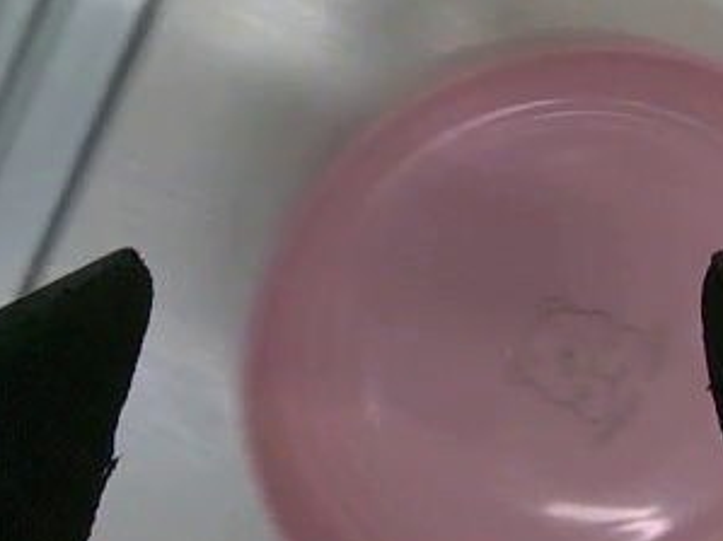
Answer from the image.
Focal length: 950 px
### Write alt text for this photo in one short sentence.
A pink plate sits on a pale, shiny surface between two dark gripper fingers.

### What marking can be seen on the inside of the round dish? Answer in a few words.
A faint outline drawing

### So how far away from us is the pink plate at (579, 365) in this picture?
297 millimeters

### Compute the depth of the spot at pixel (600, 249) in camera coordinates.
286 millimeters

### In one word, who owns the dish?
Unknown

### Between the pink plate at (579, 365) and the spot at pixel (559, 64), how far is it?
94 millimeters

